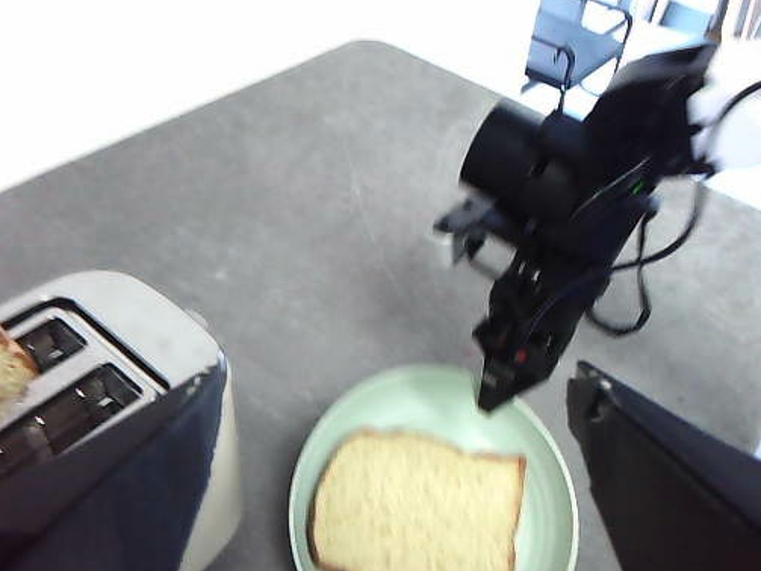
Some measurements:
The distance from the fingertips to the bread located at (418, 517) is 16 in.
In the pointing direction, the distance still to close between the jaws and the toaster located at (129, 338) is 10 in.
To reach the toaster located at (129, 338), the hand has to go left.
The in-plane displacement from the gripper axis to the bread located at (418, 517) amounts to 1 in to the right and 12 in down.
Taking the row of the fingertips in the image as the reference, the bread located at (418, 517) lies below it.
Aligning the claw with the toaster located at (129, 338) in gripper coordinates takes 6 in to the left and 5 in down.
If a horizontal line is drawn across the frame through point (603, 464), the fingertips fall above it.
